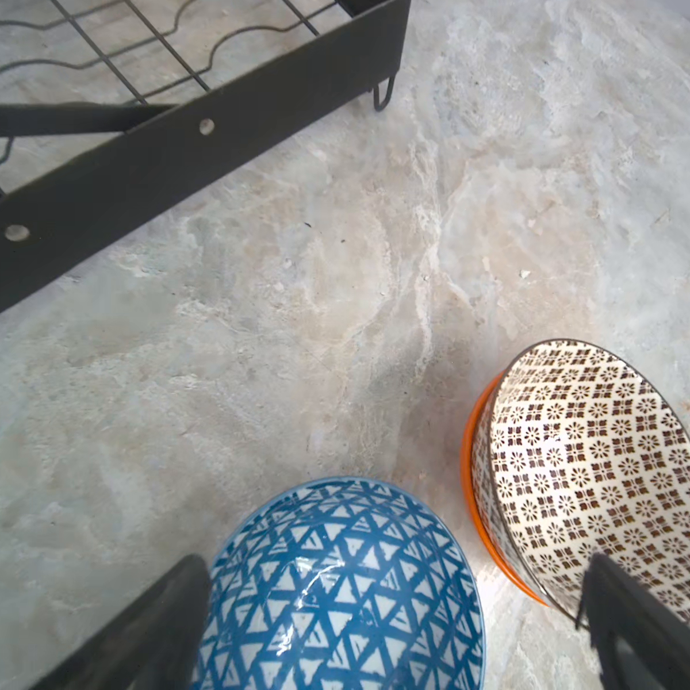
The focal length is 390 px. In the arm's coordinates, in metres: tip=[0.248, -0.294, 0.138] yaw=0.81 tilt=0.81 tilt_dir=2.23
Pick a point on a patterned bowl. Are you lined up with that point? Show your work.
Patterned bowl: pixel (342, 595)
Going straight down, the gripper lands at: (359, 536)
Error right in the image: about -0.007 m
Error up in the image: about -0.026 m
Image right, in the arm's axes = (cos(yaw), sin(yaw)) = (cos(0.81), sin(0.81)) = (0.689, 0.724)
Image up, in the arm's axes = (-sin(yaw), cos(yaw)) = (-0.724, 0.689)
Move = error right * image right + error up * image up = -0.007 * (0.689, 0.724) + (-0.026) * (-0.724, 0.689) = (0.014, -0.023) m
Target = tip + move = (0.248, -0.294) + (0.014, -0.023) = (0.262, -0.317) m
Length of the move = sqrt(0.014^2 + (-0.023)^2) = 0.027 m
Lined up (within 0.02 m)? 0.027 >= 0.02, so no
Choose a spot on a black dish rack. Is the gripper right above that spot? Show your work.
Black dish rack: pixel (227, 89)
Going straight down, the gripper lands at: (359, 536)
Error right in the image: about -0.074 m
Error up in the image: about 0.193 m
Image right, in the arm's axes = (cos(yaw), sin(yaw)) = (cos(0.81), sin(0.81)) = (0.689, 0.724)
Image up, in the arm's axes = (-sin(yaw), cos(yaw)) = (-0.724, 0.689)
Move = error right * image right + error up * image up = -0.074 * (0.689, 0.724) + 0.193 * (-0.724, 0.689) = (-0.191, 0.079) m
Target = tip + move = (0.248, -0.294) + (-0.191, 0.079) = (0.057, -0.215) m
Length of the move = sqrt((-0.191)^2 + 0.079^2) = 0.207 m
Lined up (within 0.02 m)? 0.207 >= 0.02, so no
